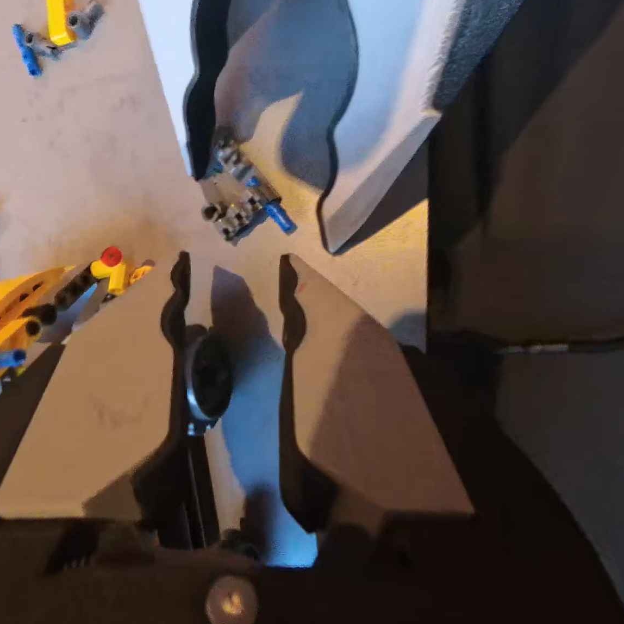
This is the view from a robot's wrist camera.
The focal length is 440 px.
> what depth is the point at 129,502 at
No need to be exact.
Maybe 6 centimetres.
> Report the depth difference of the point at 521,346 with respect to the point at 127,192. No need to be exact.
Just about 6 centimetres.
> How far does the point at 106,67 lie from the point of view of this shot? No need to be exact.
I'd estimate 17 centimetres.
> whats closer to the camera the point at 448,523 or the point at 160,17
That would be the point at 448,523.
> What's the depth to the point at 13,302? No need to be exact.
Its depth is about 13 centimetres.
